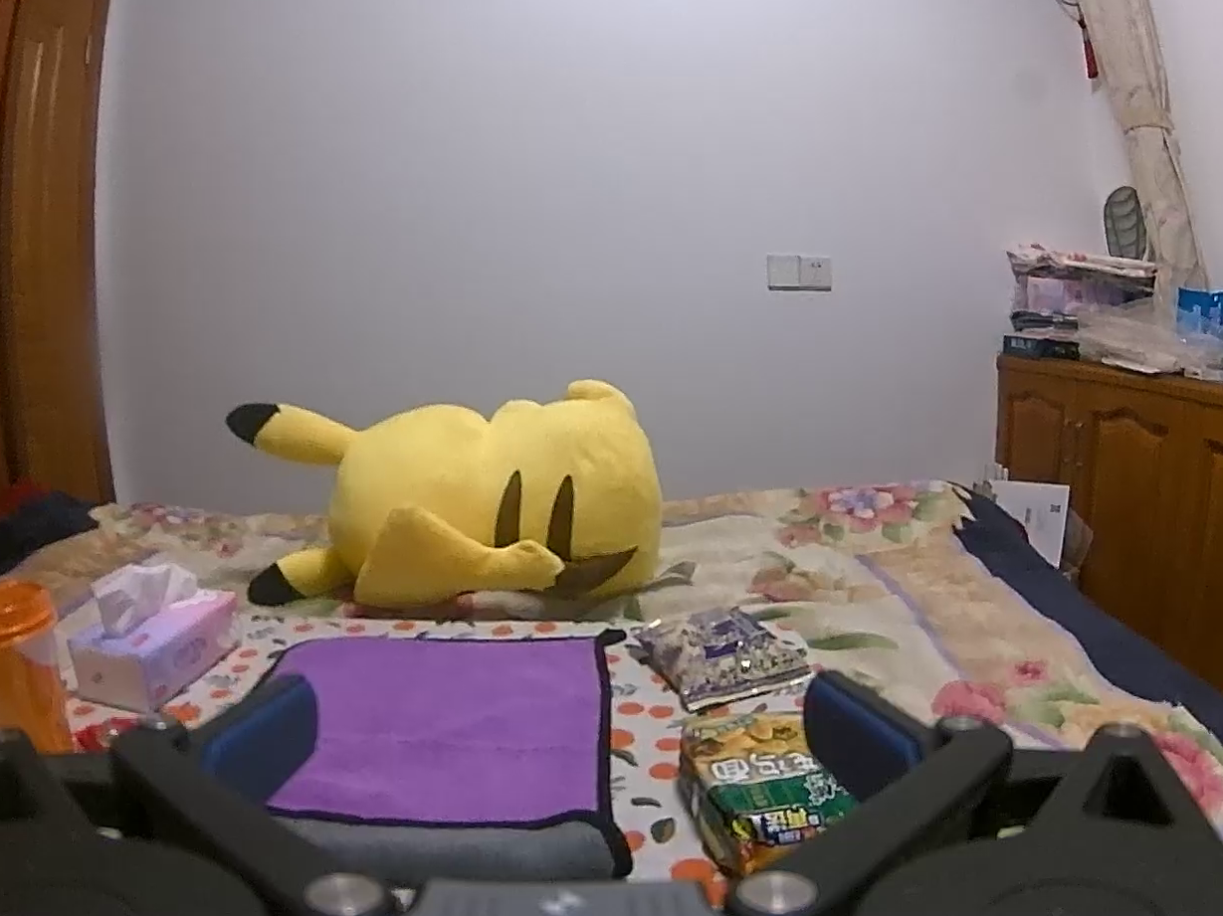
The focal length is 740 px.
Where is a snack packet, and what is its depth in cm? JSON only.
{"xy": [717, 654], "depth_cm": 59.7}
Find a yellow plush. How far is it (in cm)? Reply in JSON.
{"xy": [447, 502], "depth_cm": 81.4}
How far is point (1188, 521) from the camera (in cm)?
103.2
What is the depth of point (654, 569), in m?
0.876
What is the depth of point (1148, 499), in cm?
116.9
